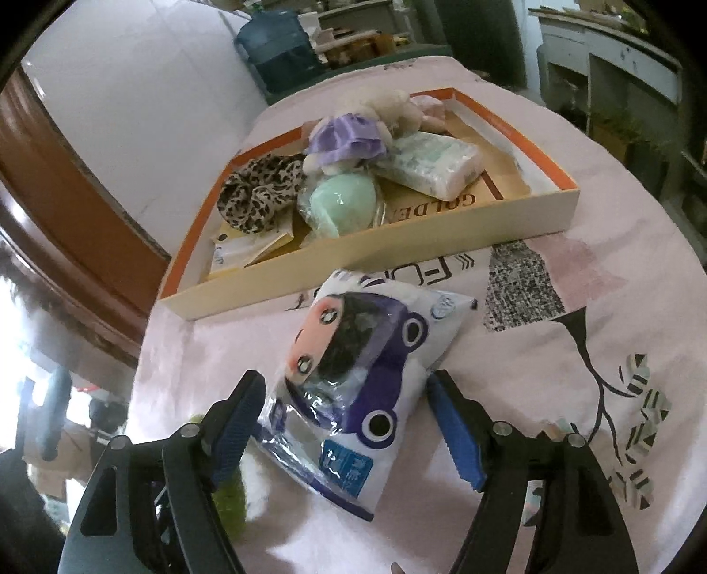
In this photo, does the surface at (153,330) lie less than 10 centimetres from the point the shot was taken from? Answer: No
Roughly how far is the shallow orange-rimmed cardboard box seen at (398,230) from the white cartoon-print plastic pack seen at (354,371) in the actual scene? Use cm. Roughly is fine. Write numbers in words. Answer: Eight centimetres
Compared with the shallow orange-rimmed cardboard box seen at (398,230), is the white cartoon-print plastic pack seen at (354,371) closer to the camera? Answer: Yes
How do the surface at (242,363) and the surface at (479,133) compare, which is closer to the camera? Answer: The surface at (242,363)
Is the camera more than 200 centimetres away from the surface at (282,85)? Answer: No
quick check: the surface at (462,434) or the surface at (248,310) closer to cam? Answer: The surface at (462,434)
